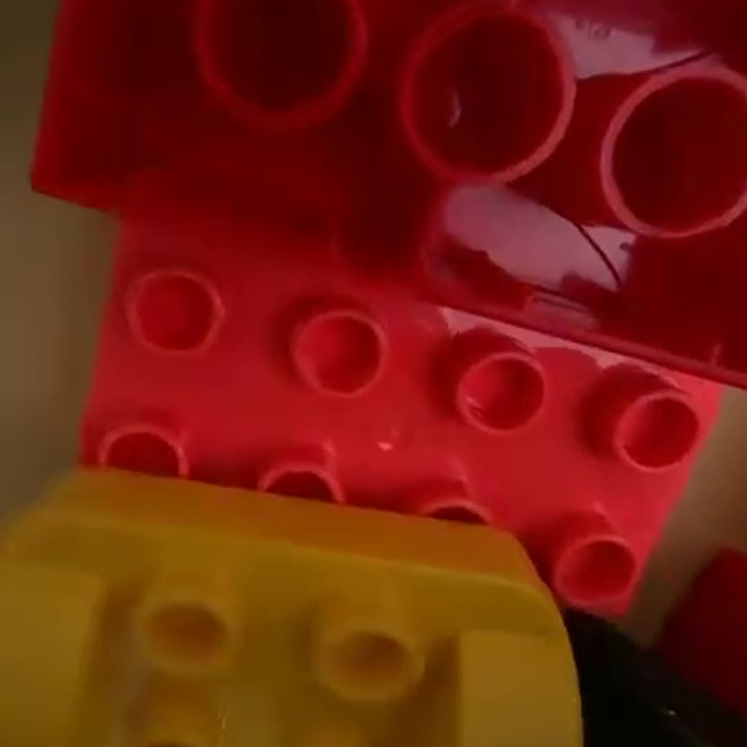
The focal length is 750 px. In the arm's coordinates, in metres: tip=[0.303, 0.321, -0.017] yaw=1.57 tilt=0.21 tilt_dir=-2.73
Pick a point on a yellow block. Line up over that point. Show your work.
Yellow block: at (263, 545)
Where the gripper would land: (281, 660)
Offset right in the image: about 0.001 m
Offset up in the image: about 0.027 m
Image right, in the arm's axes = (cos(yaw), sin(yaw)) = (cos(1.57), sin(1.57)) = (0.001, 1.000)
Image up, in the arm's axes = (-sin(yaw), cos(yaw)) = (-1.000, 0.001)
Move = offset right * image right + offset up * image up = 0.001 * (0.001, 1.000) + 0.027 * (-1.000, 0.001) = (-0.027, 0.001) m
Goal = tip + move = (0.303, 0.321) + (-0.027, 0.001) = (0.276, 0.322) m
Length of the move = sqrt((-0.027)^2 + 0.001^2) = 0.027 m
Lined up to begin with (within 0.02 m)? 0.027 >= 0.02, so no
